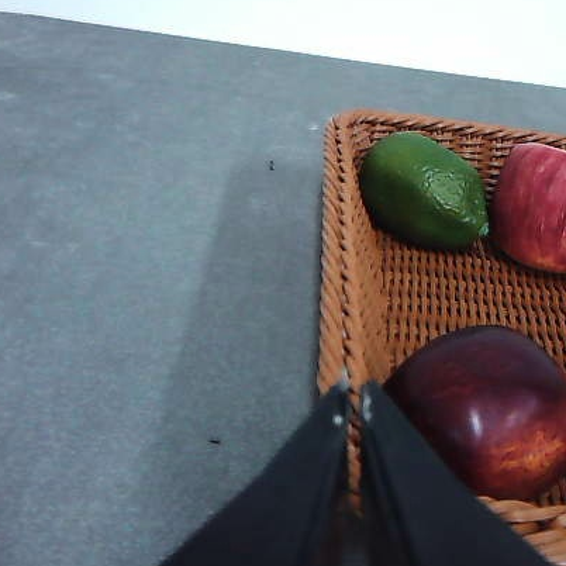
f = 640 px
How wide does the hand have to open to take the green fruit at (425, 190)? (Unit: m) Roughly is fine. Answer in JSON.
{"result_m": 0.06}
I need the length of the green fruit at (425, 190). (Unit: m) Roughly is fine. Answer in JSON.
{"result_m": 0.08}
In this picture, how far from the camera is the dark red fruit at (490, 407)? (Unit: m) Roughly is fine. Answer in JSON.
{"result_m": 0.20}
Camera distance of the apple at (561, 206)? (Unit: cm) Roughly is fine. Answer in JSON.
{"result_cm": 33}
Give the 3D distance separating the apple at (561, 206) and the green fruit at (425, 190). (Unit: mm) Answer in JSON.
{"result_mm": 71}
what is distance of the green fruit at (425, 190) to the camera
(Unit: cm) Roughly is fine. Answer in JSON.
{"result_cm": 35}
